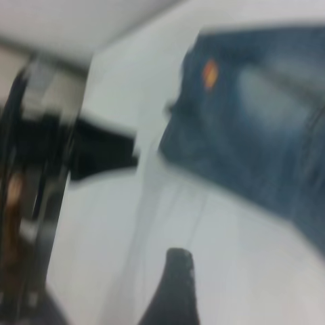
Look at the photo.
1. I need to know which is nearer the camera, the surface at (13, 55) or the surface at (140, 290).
the surface at (140, 290)
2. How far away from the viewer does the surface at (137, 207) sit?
0.646 m
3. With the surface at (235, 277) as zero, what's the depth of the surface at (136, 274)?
0.188 m
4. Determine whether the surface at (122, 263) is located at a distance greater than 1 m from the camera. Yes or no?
no
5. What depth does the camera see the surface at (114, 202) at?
0.727 m
